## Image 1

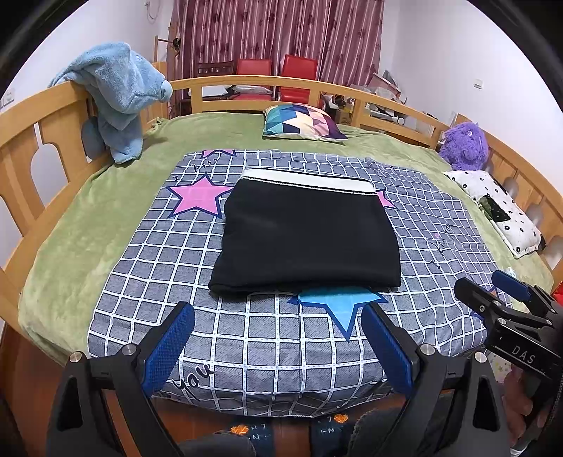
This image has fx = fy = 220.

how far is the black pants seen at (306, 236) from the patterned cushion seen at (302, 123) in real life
It comes to 68.3 cm.
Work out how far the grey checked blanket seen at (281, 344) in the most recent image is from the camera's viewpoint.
Estimated at 27.0 cm.
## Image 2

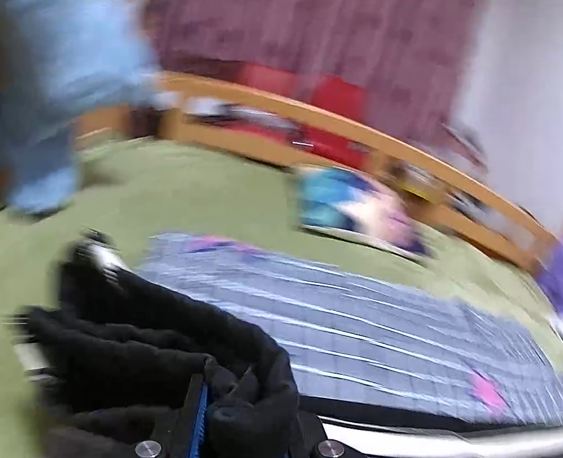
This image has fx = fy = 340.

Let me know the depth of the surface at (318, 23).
It's roughly 204.8 cm from the lens.
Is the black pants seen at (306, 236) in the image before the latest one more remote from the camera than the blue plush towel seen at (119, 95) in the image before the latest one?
no
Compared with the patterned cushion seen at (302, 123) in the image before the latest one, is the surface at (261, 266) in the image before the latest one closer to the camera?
yes
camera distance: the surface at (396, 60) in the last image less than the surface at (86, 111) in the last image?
no
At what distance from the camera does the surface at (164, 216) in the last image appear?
Looks like 62.7 cm.
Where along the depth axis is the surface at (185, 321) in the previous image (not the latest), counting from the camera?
10.2 cm or so.
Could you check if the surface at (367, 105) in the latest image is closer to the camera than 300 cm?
yes
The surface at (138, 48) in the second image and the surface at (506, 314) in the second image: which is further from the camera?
The surface at (506, 314) in the second image, it's more distant.
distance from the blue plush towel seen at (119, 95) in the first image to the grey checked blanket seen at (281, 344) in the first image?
Somewhere around 79.8 cm.
